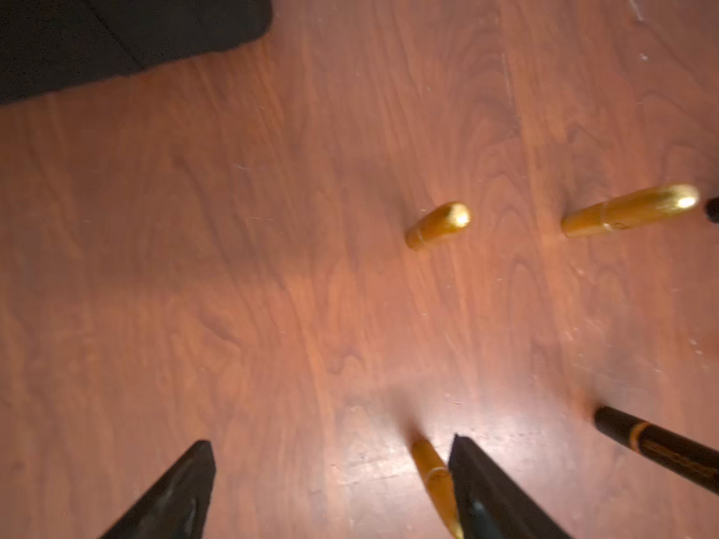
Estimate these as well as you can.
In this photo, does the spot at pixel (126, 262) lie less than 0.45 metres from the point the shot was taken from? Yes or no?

yes

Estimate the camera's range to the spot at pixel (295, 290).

22.2 centimetres

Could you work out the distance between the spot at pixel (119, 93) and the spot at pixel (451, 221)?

26.0 centimetres

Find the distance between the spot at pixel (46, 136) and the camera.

21.4 centimetres

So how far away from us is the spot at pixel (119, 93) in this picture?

22.0 centimetres

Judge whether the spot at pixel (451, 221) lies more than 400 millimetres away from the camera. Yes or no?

no

